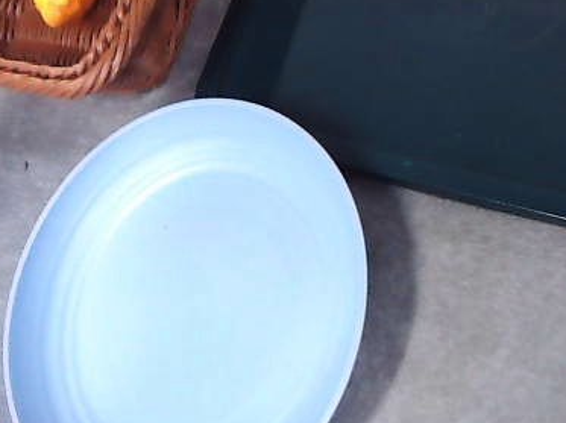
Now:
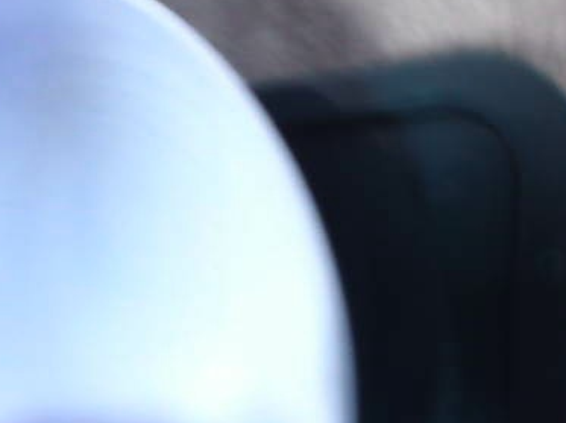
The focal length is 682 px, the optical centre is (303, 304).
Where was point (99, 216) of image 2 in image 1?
out of view
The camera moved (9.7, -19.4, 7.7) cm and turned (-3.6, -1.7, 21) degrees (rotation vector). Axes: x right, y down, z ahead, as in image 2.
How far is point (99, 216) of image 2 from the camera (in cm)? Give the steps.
Match in image 1: out of view, so can't triangulate
Estimated depth ≈ 19.6 cm
